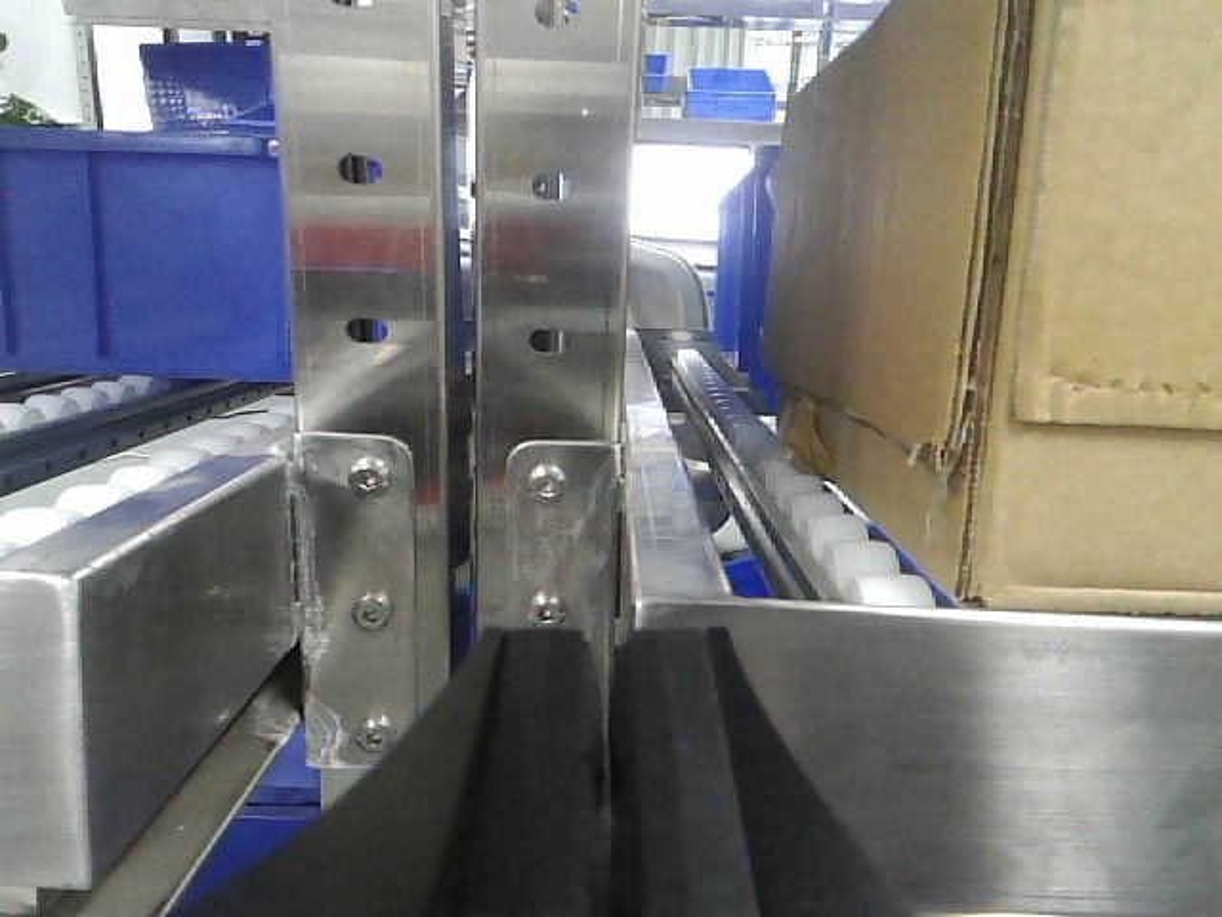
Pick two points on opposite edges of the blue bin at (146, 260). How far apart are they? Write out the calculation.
Real span ~ 19.2 cm
Edge pixels: (146, 134), (146, 373)
Span in the image = 373 - 134 = 239 px
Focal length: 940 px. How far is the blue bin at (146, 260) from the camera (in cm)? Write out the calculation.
Depth = focal length * real span / span in the image = 940 * 19.2 / 239 = 75.5 cm
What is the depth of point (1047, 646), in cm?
20.3
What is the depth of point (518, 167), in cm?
29.1
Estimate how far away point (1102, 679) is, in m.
0.204
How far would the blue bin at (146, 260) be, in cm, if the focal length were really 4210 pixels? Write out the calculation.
Depth = focal length * real span / span in the image = 4210 * 19.2 / 239 = 338.2 cm
